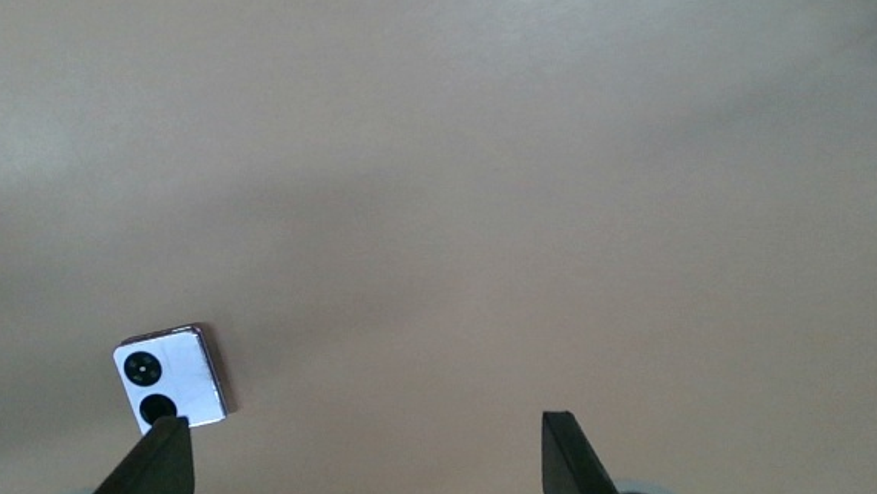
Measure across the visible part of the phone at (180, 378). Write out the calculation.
True size ≈ 7.7 cm
Opposite edges: (126, 396), (214, 367)
Size in the image = √((214 − 126)² + (396 − 367)²) = 93 px
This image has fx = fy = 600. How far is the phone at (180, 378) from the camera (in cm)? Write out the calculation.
Depth = focal length × true size ÷ size in the image = 600 × 7.7 ÷ 93 = 49.7 cm
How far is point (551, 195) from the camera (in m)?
0.476
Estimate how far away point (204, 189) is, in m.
0.475
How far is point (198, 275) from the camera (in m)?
0.489
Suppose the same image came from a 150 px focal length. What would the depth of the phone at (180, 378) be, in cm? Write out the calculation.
Depth = focal length × true size ÷ size in the image = 150 × 7.7 ÷ 93 = 12.4 cm
